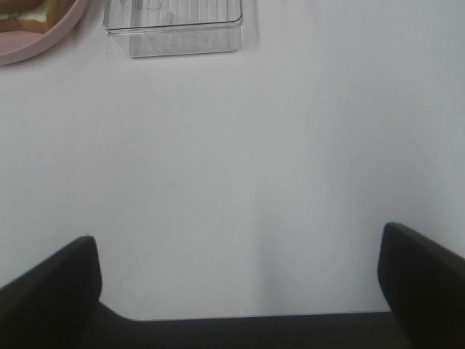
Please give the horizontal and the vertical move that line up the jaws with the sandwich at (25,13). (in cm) left 20.9, then up 8.0
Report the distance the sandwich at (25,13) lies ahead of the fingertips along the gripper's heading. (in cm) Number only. 31.6
